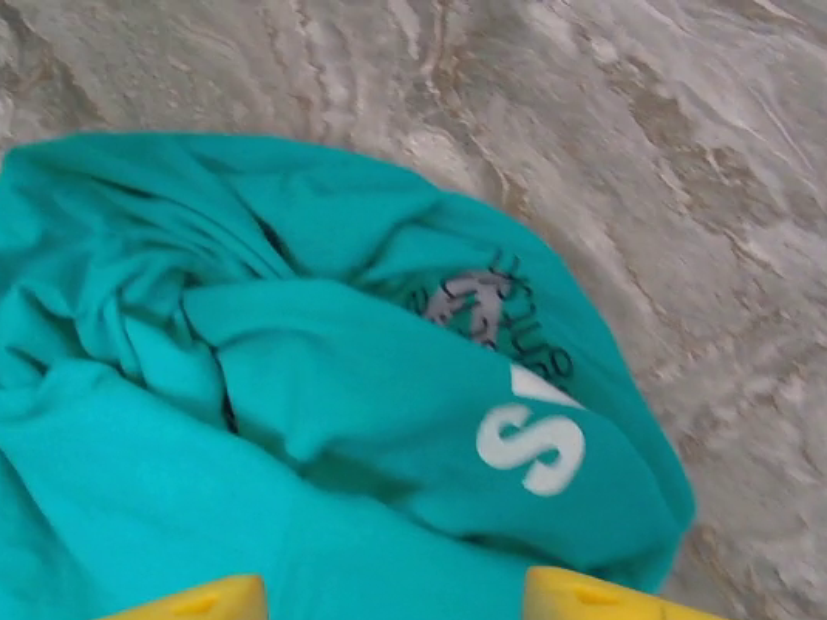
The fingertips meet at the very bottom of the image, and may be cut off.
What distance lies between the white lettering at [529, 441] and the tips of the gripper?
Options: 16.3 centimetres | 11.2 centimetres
11.2 centimetres
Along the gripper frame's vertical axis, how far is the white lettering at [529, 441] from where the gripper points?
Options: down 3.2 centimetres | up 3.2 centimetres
down 3.2 centimetres
